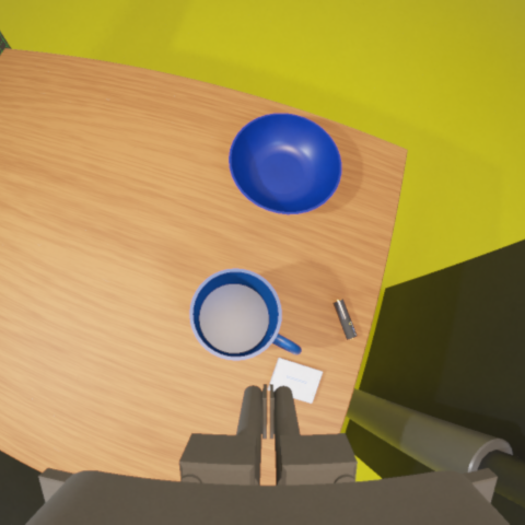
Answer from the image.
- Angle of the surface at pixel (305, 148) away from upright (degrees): 48 degrees
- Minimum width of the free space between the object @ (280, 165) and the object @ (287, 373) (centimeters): 17.0 centimeters
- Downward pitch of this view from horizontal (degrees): 78 degrees
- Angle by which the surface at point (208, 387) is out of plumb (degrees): 90 degrees
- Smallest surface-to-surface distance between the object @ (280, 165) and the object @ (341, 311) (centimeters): 11.4 centimeters
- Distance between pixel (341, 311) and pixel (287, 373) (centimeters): 10.0 centimeters
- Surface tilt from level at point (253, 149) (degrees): 44 degrees
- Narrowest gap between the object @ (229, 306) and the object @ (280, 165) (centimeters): 8.4 centimeters
